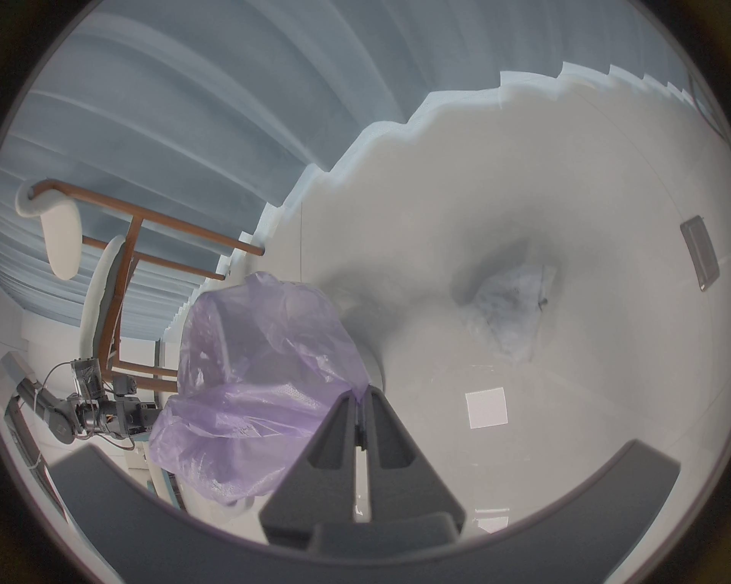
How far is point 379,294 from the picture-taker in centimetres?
33.9

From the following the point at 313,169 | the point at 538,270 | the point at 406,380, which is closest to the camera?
the point at 538,270

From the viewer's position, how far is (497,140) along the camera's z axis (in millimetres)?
265

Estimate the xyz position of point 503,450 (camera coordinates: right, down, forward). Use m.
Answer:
(0.186, 0.211, 0.182)

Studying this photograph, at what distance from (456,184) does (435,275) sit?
17.0cm

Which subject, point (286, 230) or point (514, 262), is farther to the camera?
point (286, 230)

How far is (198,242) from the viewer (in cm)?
58.3

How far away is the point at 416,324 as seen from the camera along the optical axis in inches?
11.55

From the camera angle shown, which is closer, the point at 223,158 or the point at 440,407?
the point at 440,407

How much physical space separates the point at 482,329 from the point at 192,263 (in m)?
0.99

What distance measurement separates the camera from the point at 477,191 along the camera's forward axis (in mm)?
276

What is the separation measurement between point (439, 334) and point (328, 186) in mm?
458

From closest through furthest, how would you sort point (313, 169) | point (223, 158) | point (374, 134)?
point (223, 158)
point (374, 134)
point (313, 169)

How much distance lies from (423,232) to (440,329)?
0.16m

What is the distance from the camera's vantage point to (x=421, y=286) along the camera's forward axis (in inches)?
11.87

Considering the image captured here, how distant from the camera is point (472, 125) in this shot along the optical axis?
0.969 feet

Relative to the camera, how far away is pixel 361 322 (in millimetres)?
347

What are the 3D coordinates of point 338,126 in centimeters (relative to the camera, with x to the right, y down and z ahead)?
(-6.2, -39.5, 38.1)

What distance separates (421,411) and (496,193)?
0.36m

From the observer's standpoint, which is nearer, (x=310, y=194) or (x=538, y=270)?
(x=538, y=270)

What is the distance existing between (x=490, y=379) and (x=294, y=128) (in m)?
0.57

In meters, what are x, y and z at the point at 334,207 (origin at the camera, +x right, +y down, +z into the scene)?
(-0.075, -0.209, 0.455)

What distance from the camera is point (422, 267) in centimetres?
30.7
